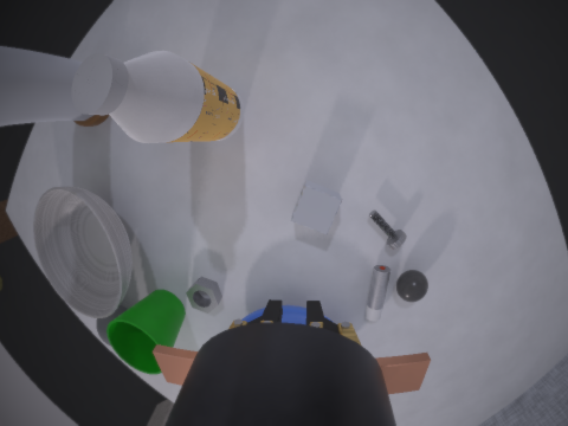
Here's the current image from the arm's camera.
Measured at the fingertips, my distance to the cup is 21 cm.
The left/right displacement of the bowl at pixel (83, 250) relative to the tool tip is 33 cm to the left.
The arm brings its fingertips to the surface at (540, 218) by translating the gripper 35 cm to the right, 0 cm up and 16 cm forward.
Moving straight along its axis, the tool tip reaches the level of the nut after 14 cm.
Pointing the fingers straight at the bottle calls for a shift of 7 cm to the left and 12 cm up.
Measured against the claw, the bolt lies right.
